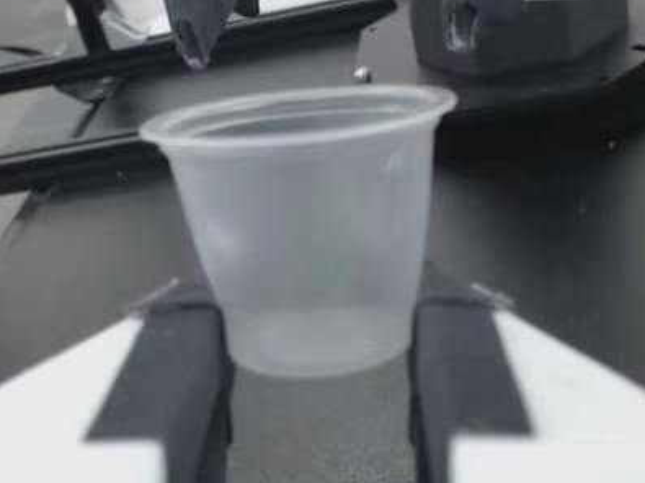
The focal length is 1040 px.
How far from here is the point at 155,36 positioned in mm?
839

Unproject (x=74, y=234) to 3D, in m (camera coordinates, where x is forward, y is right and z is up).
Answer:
(0.609, -0.145, 0.004)

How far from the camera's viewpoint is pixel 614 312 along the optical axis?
430 millimetres

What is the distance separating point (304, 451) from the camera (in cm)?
40.2

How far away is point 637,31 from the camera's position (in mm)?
577

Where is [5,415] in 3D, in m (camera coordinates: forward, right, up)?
(0.078, -0.024, -0.013)

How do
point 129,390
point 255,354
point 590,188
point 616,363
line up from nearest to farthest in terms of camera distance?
point 129,390
point 255,354
point 616,363
point 590,188

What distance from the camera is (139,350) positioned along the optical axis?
3.60 inches

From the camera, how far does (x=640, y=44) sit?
1.851ft

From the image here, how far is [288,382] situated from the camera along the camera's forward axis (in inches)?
17.39

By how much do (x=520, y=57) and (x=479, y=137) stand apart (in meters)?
0.048

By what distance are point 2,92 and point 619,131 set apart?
1.726 feet

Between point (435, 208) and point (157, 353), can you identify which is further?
point (435, 208)

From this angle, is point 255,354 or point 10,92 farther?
point 10,92

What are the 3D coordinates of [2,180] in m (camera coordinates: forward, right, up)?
(0.702, -0.216, 0.041)

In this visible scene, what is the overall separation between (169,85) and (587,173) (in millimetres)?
360

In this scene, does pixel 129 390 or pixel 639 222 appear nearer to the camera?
pixel 129 390

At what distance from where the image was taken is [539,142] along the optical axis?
56.7 centimetres

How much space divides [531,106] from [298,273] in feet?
1.570

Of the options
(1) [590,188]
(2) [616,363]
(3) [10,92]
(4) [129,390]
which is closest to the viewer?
(4) [129,390]

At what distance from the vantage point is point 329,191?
10.0 cm

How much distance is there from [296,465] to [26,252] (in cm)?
27.6

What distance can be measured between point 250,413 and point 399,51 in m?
0.307
